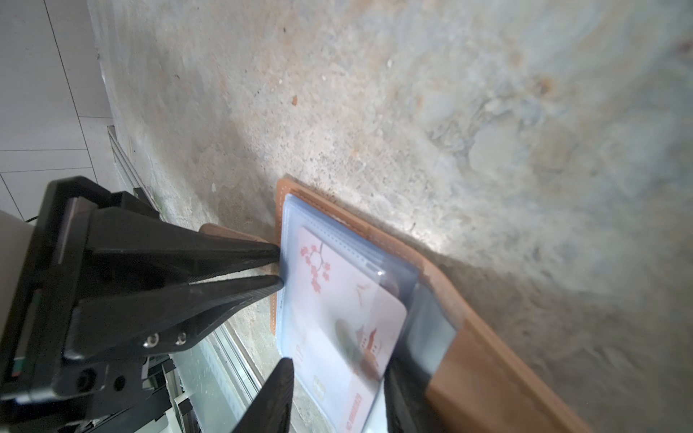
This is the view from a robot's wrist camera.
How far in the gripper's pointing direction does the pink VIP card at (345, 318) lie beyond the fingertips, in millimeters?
18 mm.
